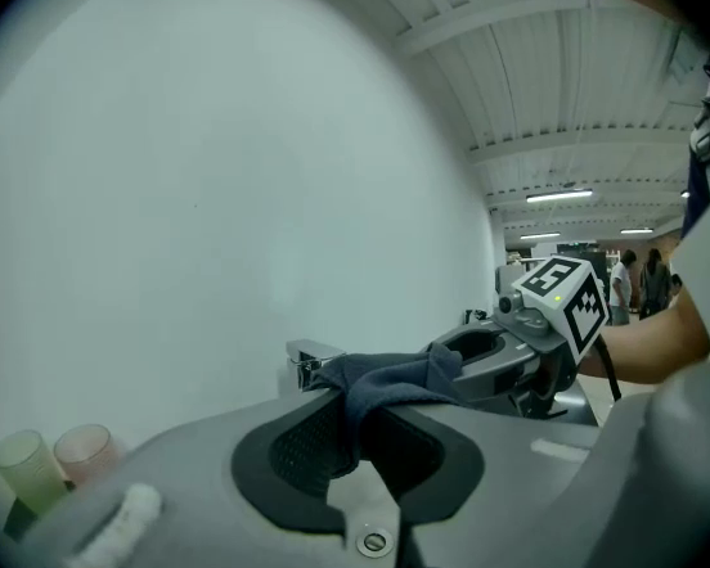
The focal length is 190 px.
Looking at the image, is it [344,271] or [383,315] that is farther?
[383,315]

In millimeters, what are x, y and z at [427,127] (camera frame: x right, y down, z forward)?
(456, -979, 997)

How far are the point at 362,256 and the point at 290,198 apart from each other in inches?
8.45

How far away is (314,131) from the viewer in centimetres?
37.2

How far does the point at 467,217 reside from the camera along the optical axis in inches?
60.04

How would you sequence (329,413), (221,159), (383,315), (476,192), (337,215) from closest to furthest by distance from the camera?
(329,413), (221,159), (337,215), (383,315), (476,192)

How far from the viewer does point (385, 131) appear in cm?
60.4

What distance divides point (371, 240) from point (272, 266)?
0.916ft

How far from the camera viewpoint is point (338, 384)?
10.3 cm

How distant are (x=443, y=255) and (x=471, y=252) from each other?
81.4 cm

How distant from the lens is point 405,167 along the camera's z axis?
693 millimetres

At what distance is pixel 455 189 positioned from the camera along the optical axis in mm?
1308

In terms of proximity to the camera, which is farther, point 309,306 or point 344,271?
point 344,271

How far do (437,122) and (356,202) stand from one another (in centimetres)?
148.5

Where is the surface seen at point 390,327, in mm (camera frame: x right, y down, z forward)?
(103, 125, 549)

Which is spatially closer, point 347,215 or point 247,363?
point 247,363

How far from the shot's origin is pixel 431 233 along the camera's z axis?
0.829 meters

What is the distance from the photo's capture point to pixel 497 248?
3.577 m

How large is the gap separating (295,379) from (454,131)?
2605 mm

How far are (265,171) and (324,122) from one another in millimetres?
239

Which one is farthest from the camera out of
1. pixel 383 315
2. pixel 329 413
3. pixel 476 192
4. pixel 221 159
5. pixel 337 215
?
pixel 476 192

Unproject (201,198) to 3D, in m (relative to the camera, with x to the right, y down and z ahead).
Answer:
(-0.213, -0.123, 0.216)

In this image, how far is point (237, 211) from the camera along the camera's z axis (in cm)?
25.8
